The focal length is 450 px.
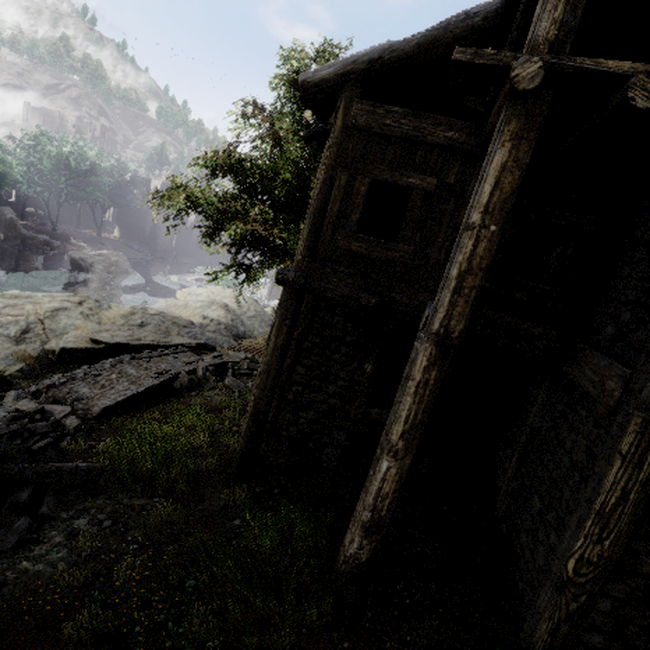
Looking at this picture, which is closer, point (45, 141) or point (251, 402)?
point (251, 402)

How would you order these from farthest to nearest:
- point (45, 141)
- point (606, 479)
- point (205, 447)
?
point (45, 141)
point (205, 447)
point (606, 479)

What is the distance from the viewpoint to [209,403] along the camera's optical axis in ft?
43.9

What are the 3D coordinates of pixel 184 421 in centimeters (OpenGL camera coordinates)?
(-356, -246, -1121)

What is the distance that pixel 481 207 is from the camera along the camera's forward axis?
4.74m

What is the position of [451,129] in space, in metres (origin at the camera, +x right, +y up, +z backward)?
(1.94, 3.03, -6.97)

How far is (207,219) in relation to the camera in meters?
18.5

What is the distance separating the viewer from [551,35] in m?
4.38

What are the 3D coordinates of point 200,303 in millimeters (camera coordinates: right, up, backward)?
(-7666, 1320, -27202)

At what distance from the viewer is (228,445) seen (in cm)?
1025

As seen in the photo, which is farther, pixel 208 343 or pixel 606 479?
pixel 208 343

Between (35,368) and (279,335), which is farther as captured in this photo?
(35,368)

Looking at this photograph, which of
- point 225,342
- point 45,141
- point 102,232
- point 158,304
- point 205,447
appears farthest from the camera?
point 102,232

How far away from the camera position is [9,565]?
5.76 metres

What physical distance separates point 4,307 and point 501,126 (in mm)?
19762

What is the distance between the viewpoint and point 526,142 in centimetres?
458

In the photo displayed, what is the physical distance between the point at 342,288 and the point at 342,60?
3620 millimetres

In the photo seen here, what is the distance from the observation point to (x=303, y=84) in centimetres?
732

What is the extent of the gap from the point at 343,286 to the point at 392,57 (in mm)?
3610

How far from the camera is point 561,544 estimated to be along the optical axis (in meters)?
5.03

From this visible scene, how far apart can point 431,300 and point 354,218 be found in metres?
1.92

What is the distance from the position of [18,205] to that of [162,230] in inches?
768

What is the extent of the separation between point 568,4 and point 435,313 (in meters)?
3.17
